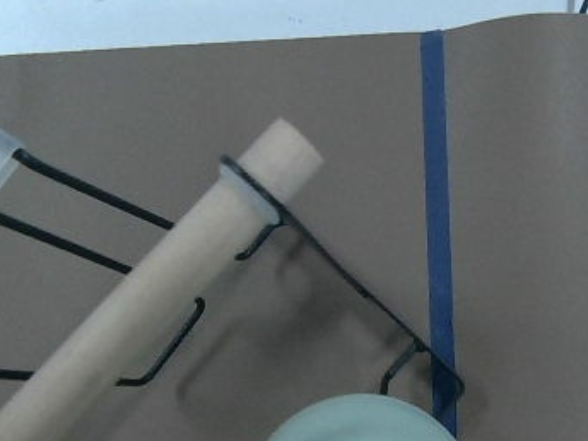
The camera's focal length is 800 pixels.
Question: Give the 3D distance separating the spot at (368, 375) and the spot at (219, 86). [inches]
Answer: 5.8 inches

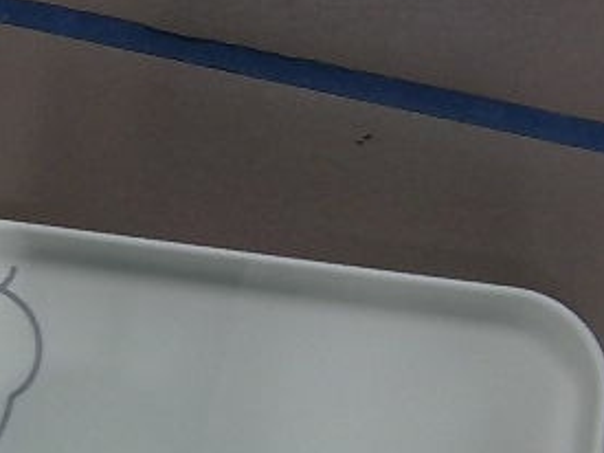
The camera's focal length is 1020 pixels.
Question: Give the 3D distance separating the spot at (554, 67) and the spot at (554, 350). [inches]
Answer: 3.8 inches

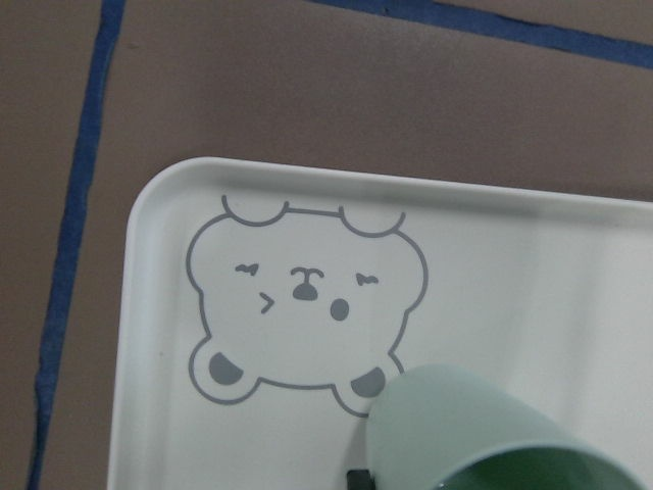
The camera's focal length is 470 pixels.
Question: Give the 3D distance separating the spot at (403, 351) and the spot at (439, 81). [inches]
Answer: 4.6 inches

